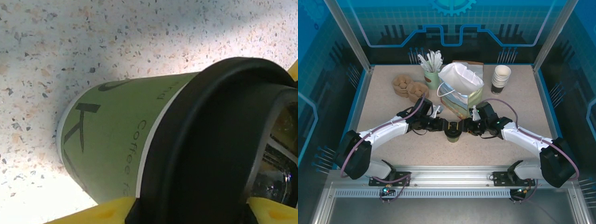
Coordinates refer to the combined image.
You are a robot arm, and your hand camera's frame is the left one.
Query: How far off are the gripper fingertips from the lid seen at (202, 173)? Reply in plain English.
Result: The lid seen at (202, 173) sits 1.8 centimeters from the gripper's fingertips.
